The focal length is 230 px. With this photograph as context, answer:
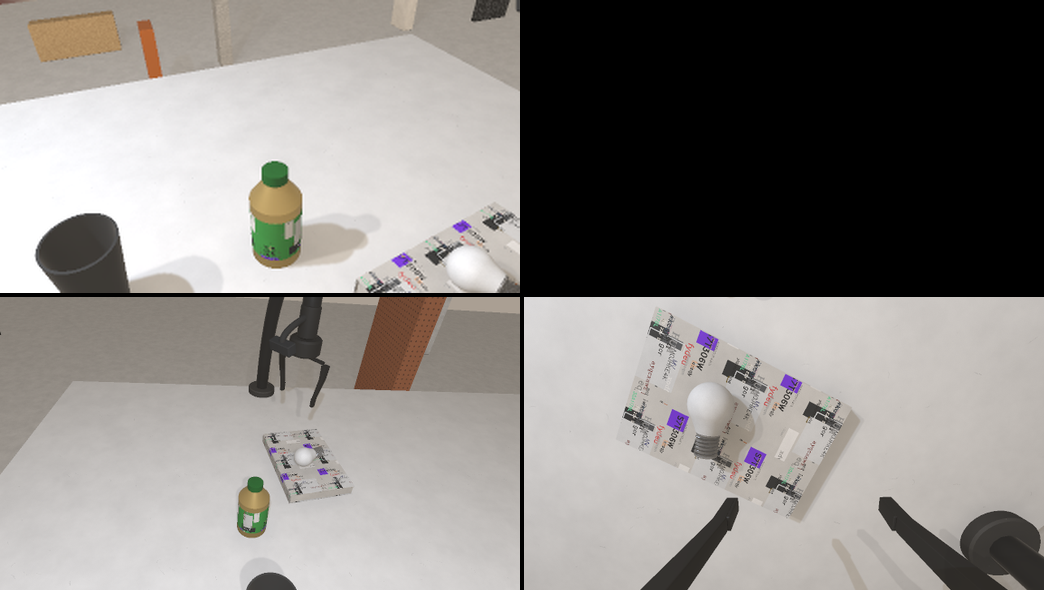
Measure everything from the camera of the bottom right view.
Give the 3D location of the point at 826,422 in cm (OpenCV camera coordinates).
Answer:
(4.9, -2.5, 26.8)

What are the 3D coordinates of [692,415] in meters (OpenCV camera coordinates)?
(-0.090, -0.027, 0.230)

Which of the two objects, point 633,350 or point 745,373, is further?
point 633,350

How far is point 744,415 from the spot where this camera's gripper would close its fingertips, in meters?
0.15

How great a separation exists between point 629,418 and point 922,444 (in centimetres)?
35.9

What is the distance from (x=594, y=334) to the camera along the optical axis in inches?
10.92

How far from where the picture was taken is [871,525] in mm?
330

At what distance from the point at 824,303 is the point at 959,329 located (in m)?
0.15

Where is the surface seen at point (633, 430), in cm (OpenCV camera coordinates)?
(-18.0, -1.6, 28.0)

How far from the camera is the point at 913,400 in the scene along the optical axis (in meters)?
0.28

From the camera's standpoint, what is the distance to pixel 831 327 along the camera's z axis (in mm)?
265

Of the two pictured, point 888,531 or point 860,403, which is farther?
point 888,531

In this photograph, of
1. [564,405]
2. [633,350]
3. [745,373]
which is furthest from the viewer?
[564,405]

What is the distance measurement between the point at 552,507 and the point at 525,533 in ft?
0.23

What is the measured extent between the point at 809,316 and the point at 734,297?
8.7 centimetres

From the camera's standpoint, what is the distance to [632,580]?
0.37 metres

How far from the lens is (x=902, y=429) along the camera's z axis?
0.29 metres

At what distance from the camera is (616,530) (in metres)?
0.35

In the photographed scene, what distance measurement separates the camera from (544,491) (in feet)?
1.10

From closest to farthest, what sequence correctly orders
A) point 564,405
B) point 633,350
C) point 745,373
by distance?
point 745,373 < point 633,350 < point 564,405

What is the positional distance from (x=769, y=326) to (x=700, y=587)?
0.39 m

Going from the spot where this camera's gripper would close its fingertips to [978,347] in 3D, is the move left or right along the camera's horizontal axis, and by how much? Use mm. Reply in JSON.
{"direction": "right", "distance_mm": 203}

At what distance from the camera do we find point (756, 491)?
0.968 feet

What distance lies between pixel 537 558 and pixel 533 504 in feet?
0.32

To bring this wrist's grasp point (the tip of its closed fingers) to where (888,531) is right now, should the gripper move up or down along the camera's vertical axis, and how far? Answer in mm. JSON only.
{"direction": "down", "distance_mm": 84}

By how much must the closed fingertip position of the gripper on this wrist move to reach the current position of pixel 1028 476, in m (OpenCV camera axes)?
(0.298, 0.002, 0.145)
